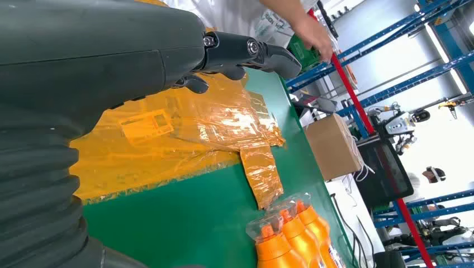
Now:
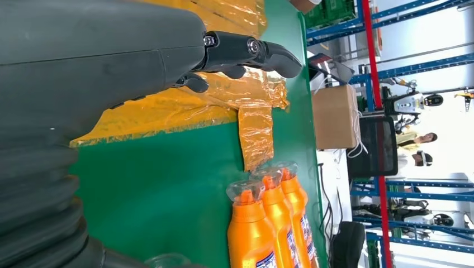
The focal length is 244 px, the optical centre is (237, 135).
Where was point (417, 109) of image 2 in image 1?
[409, 127]
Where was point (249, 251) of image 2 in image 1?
out of view
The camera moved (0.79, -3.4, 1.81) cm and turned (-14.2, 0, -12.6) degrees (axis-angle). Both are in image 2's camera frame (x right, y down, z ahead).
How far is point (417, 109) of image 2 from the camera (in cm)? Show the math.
Same point in image 1: (409, 127)
Lens distortion: small
Corrected for the turn = (409, 127) rotated by (14.2, 0, 12.6) degrees = (417, 105)
Shift in y = 105 - 109 = -4 px, too small to triangulate
Estimated depth ≈ 244.9 cm
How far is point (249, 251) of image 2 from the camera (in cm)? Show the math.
Same point in image 1: out of view, so can't triangulate
Estimated depth ≈ 32.8 cm
